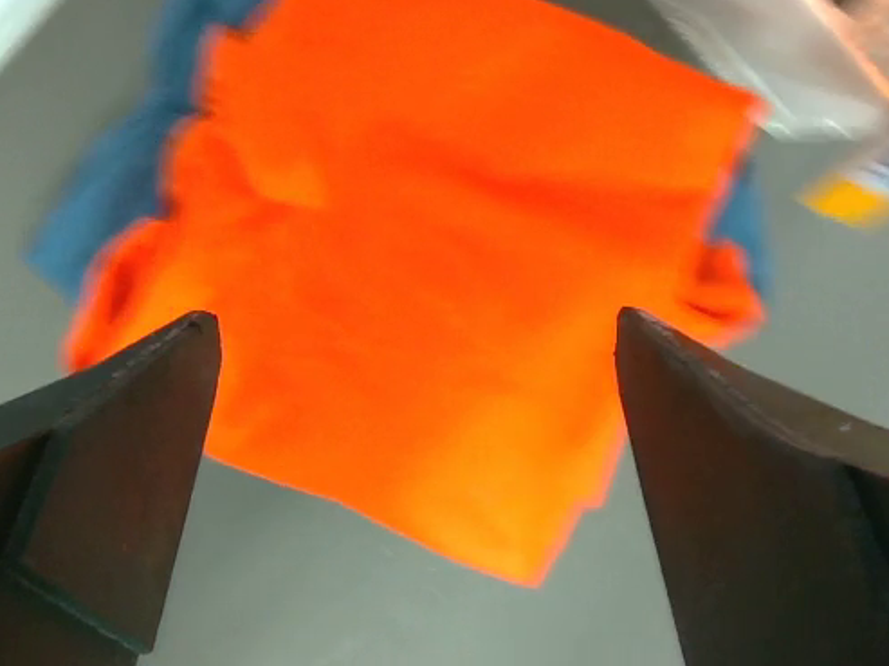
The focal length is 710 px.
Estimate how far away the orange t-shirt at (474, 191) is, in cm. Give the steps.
Actual span ≈ 19.4 cm
Edges: (329, 498), (561, 9)
Span in pixels = √((561 − 329)² + (498 − 9)²) = 541 px
Distance = focal length × actual span ÷ span in pixels = 710 × 19.4 ÷ 541 = 25.5 cm
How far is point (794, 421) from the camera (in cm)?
8.6
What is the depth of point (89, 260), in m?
0.286
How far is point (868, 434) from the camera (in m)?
0.082
